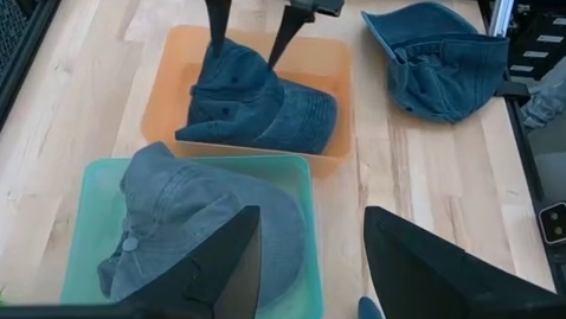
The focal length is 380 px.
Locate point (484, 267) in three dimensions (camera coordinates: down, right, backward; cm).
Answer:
(1.9, 3.6, -6.9)

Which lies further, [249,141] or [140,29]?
[140,29]

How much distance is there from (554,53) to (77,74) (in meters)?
0.896

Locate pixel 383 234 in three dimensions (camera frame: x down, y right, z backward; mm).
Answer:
(17, 23, -90)

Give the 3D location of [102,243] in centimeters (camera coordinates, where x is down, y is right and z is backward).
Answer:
(9.0, -19.4, -40.7)

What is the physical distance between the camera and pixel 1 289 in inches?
16.59

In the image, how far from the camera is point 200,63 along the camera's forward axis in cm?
57.9

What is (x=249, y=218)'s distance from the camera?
97mm

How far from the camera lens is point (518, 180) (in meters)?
0.529

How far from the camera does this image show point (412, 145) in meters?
0.544

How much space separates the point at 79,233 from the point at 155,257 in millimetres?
87

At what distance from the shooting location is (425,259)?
0.073 metres

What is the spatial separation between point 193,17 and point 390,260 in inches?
24.71

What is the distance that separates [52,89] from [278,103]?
33.7 centimetres

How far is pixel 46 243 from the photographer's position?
1.471 ft

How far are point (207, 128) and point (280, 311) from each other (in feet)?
0.759

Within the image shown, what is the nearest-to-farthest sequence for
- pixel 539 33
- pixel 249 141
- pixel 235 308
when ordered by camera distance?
1. pixel 235 308
2. pixel 249 141
3. pixel 539 33

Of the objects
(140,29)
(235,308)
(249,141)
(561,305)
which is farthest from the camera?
(140,29)

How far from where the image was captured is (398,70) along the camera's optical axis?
0.525 meters

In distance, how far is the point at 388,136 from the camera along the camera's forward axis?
548mm

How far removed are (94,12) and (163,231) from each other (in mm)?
438

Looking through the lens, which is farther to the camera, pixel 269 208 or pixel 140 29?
pixel 140 29

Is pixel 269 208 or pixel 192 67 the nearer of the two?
pixel 269 208
